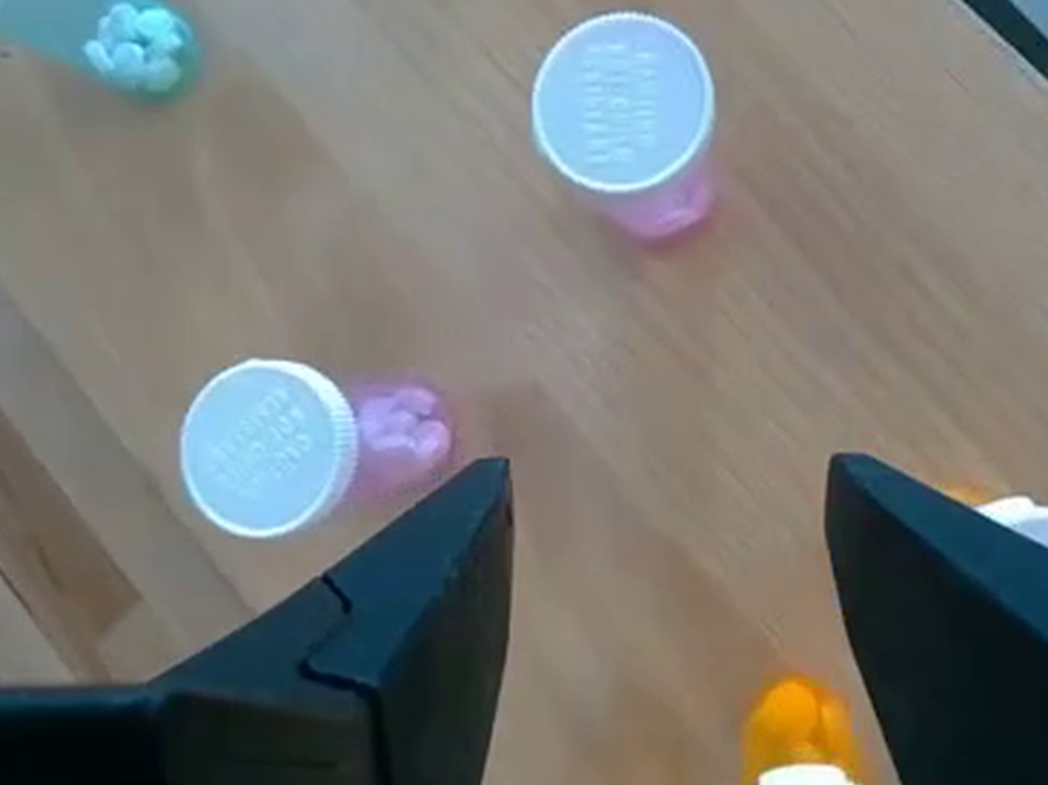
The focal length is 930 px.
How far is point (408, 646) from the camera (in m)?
0.064
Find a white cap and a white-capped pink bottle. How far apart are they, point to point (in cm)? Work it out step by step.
White cap: at (270, 419), depth ~ 13.8 cm
White-capped pink bottle: at (625, 104), depth ~ 13.2 cm
Gap in the image plane ~ 6.9 cm
Depth gap = 13.8 - 13.2 = 0.6 cm
Distance = sqrt(gap in the image plane**2 + depth gap**2) = sqrt(6.9**2 + 0.6**2) = 6.9 cm
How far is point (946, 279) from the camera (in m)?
0.183
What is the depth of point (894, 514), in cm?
8.8
